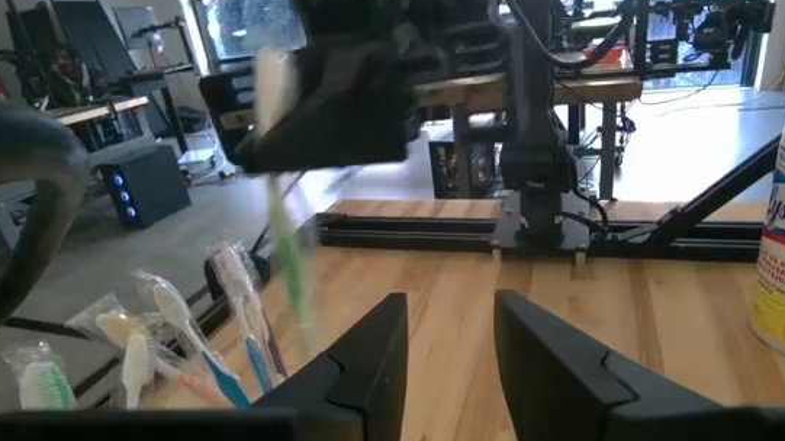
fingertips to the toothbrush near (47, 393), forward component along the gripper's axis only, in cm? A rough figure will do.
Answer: 10 cm
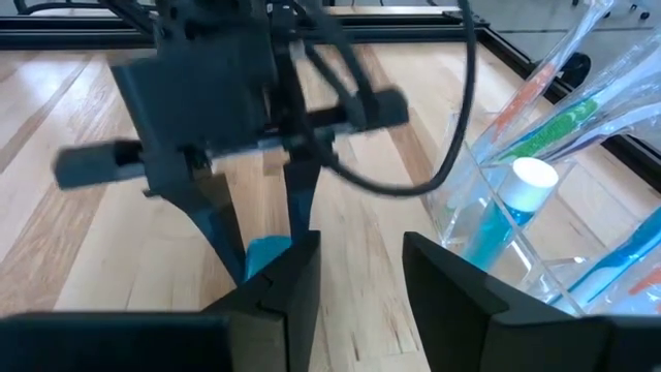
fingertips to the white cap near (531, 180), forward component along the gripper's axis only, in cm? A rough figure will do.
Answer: 6 cm
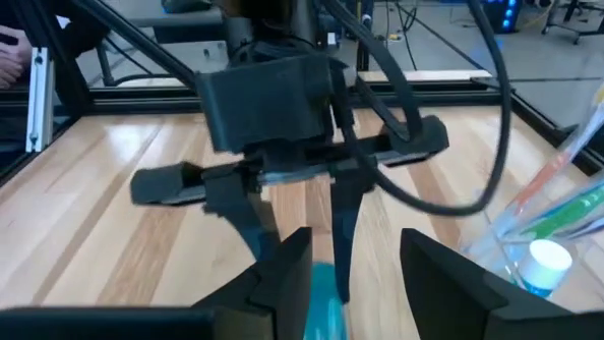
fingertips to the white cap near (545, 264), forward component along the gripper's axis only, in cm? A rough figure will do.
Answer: 7 cm
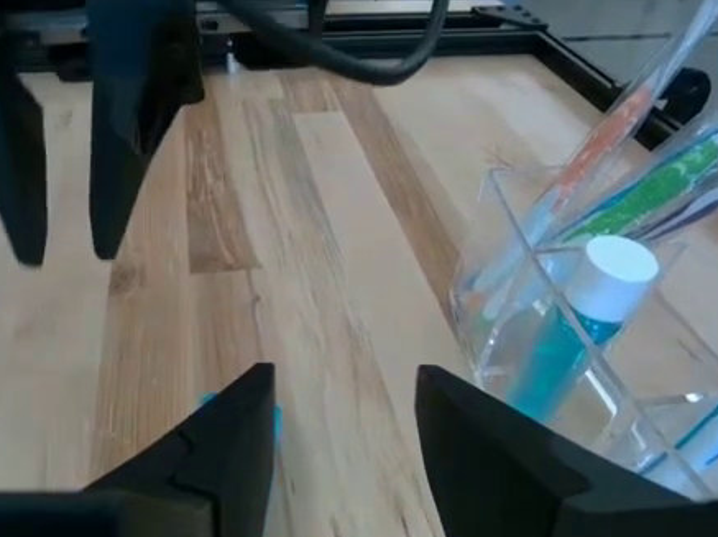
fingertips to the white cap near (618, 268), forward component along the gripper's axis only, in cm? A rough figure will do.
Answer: 7 cm
